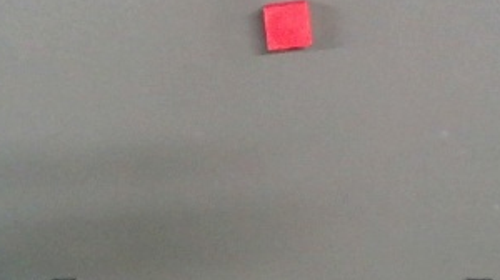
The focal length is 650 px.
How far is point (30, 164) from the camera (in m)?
0.58
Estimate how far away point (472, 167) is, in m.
0.59
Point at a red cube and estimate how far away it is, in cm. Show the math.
Location: (289, 24)
Edge pixels: (285, 1), (290, 49)
Size in pixels = √((290 − 285)² + (49 − 1)²) = 48 px
Physical size ≈ 4.0 cm
Distance = focal length × physical size ÷ size in pixels = 650 × 4.0 ÷ 48 = 54.2 cm
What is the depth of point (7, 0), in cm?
55.5
